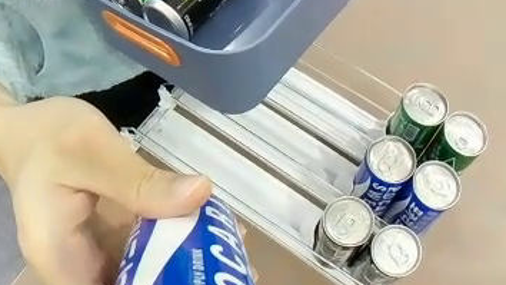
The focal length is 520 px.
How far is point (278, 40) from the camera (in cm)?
37.4
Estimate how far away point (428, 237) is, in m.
0.595
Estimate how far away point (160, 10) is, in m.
0.403
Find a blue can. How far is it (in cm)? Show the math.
Pixel: (389, 163)
Opposite edges: (363, 158), (402, 186)
Apparent size = √((402 - 363)² + (186 - 158)²) = 48 px
True size ≈ 4.7 cm
Distance = focal length × true size / apparent size = 520 × 4.7 / 48 = 50.9 cm
